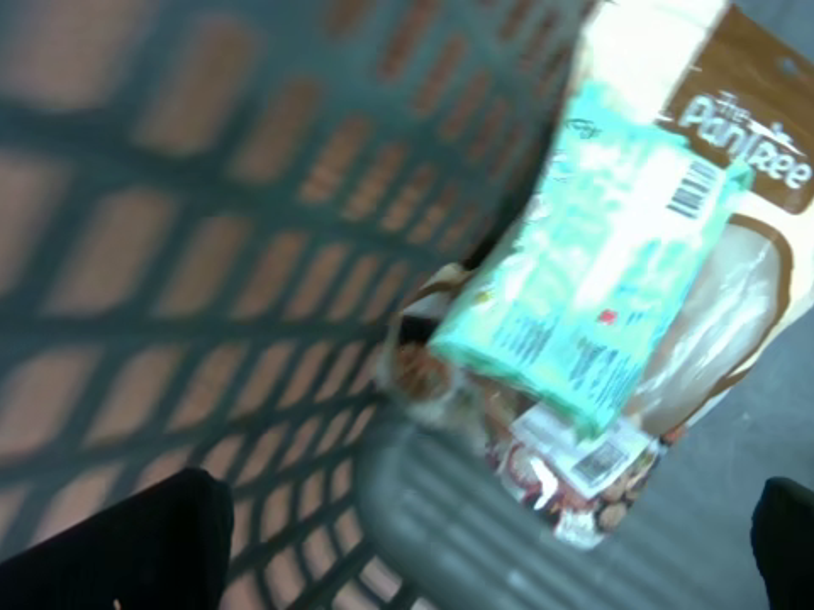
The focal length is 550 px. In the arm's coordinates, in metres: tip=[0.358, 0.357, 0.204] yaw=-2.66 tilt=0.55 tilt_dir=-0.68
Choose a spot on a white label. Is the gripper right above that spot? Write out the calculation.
White label: pixel (592, 460)
Where the gripper would land: (554, 410)
Error right in the image ≈ 0.012 m
Error up in the image ≈ -0.025 m
Image right, in the arm's axes = (cos(yaw), sin(yaw)) = (cos(-2.66), sin(-2.66)) = (-0.886, -0.463)
Image up, in the arm's axes = (-sin(yaw), cos(yaw)) = (0.463, -0.886)
Move = error right × image right + error up × image up = 0.012 × (-0.886, -0.463) + (-0.025) × (0.463, -0.886) = (-0.022, 0.017) m
New position = tip + move = (0.358, 0.357) + (-0.022, 0.017) = (0.336, 0.374) m
Distance to move = √((-0.022)² + 0.017²) = 0.028 m
Lined up (within 0.02 m)? 0.028 ≥ 0.02, so no
